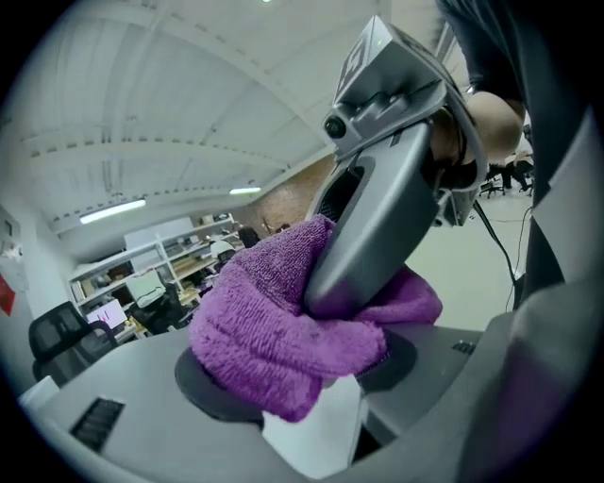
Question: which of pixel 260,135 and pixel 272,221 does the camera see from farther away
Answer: Pixel 272,221.

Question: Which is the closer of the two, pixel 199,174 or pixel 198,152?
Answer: Pixel 198,152.

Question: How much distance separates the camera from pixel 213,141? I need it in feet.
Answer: 6.6 feet.

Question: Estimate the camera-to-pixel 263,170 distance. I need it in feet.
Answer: 13.5 feet.

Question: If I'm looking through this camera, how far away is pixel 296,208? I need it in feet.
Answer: 15.7 feet.

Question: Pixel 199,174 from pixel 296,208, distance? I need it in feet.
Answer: 10.0 feet.

